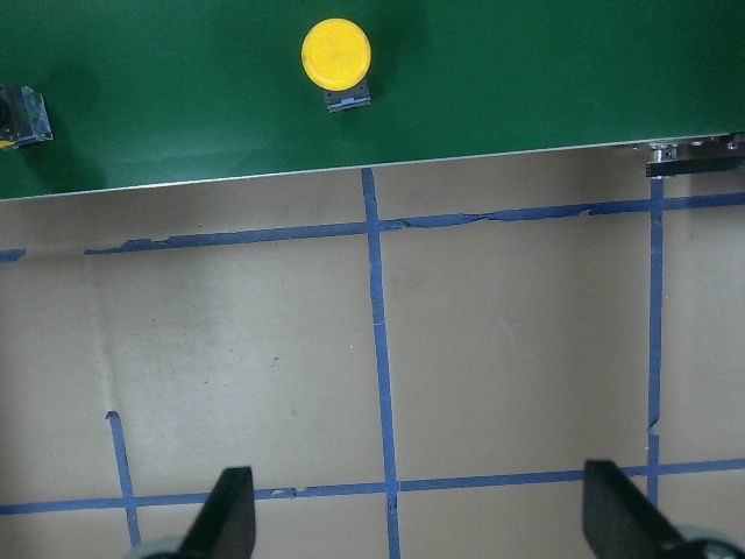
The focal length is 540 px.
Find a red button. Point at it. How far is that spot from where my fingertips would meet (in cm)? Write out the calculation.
Where the fingertips would meet: at (414, 474), depth ≈ 16.0 cm
Red button: at (21, 117), depth ≈ 36.8 cm
Forward = object depth - fingertip depth = 36.8 - 16.0 = 20.8 cm
Right of the fingertips ≈ -25.3 cm
Down from the fingertips ≈ -16.9 cm
Straight-line distance = sqrt(forward^2 + right^2 + down^2) = sqrt(20.8^2 + (-25.3)^2 + (-16.9)^2) = 36.9 cm
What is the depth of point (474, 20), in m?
0.366
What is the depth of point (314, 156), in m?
0.379
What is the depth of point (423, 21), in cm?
36.7
